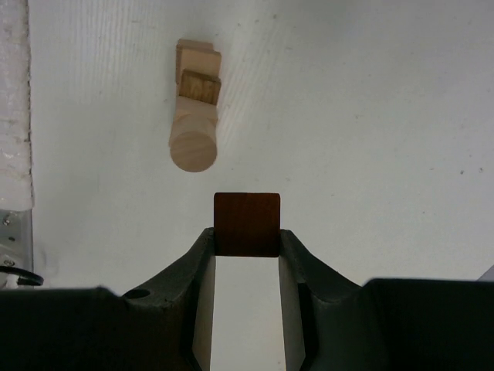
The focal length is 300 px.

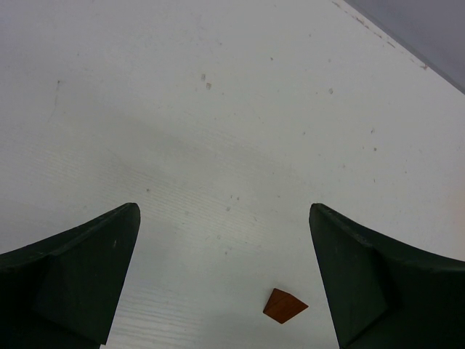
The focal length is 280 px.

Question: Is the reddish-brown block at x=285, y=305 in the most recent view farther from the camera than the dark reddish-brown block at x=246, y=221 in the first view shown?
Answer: Yes

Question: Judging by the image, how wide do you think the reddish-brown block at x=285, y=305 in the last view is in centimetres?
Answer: 3.4

